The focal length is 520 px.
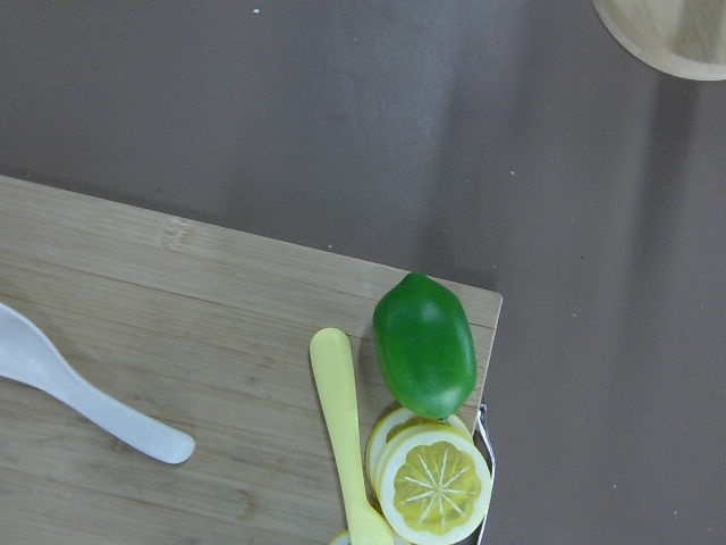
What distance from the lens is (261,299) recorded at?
0.291 meters

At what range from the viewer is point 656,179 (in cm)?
31.6

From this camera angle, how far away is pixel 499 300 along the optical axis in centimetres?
29.4

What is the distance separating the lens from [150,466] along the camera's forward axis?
0.283 m

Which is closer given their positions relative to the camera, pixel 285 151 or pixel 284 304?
pixel 284 304

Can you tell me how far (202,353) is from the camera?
0.944ft

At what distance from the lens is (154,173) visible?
0.309m

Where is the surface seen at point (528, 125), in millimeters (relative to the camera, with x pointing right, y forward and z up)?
(99, 316, 88)

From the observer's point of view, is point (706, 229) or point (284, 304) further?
point (706, 229)

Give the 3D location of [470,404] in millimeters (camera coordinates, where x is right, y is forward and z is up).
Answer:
(58, 289, -74)

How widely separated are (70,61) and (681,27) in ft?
1.195

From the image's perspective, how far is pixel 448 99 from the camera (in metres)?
0.316

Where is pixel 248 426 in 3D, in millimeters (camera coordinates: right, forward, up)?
(-63, 286, -85)

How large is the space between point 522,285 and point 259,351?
157 mm

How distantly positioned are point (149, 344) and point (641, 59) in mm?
334

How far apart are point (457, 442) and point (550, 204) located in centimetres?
14.8

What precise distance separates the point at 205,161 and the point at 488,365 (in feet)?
0.671

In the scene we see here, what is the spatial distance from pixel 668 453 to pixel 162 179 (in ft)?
1.105

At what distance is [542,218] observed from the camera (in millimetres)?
312

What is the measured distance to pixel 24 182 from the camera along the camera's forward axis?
29.2cm

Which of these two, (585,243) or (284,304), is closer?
(284,304)
